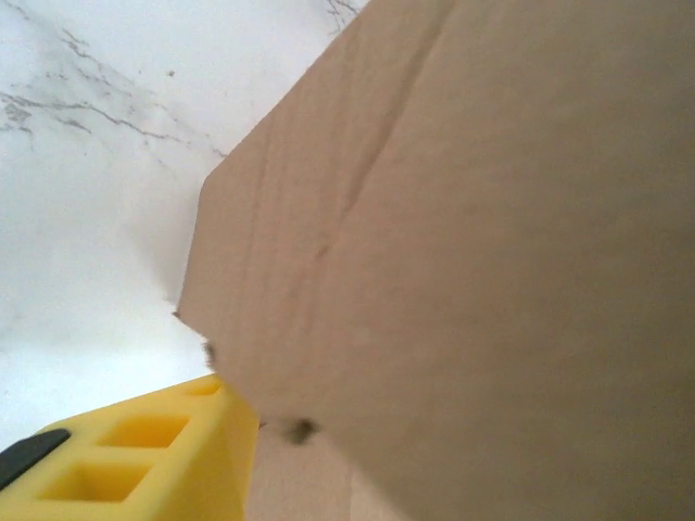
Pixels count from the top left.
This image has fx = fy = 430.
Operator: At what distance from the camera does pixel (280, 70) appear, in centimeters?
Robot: around 15.6 cm
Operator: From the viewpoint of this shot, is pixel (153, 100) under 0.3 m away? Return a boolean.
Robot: true
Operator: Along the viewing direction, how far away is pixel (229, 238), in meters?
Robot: around 0.107 m
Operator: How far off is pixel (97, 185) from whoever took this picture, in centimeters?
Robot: around 13.0 cm
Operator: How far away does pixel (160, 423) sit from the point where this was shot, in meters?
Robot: around 0.071 m
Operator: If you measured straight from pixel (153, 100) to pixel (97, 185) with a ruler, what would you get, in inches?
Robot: around 1.3 in
